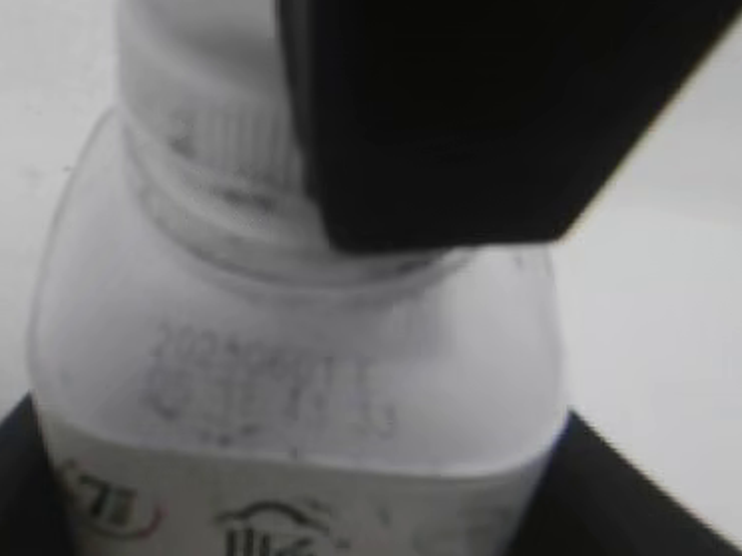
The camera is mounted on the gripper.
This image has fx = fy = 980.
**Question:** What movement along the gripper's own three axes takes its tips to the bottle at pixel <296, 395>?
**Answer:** About 0 mm right, 26 mm up and 26 mm back.

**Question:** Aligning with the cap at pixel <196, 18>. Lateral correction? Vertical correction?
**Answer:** It needs 9 mm left and 57 mm up.

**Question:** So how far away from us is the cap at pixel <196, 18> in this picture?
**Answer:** I'd say 85 mm.

